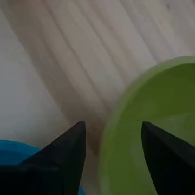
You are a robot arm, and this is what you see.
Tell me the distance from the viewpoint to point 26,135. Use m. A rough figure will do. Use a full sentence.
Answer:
Point 26,135 has a depth from the camera of 0.19 m.
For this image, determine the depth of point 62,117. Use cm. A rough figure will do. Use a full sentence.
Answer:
Looking through the camera, point 62,117 is about 20 cm away.
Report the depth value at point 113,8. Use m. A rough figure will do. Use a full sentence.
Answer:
Along the camera's viewing axis, point 113,8 is 0.23 m out.
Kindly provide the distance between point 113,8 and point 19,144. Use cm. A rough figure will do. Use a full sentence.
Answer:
The straight-line distance between point 113,8 and point 19,144 is 20 cm.
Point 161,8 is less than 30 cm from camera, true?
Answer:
Yes
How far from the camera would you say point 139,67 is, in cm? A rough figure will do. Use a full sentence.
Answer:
Relative to the camera, point 139,67 sits at a depth of 22 cm.
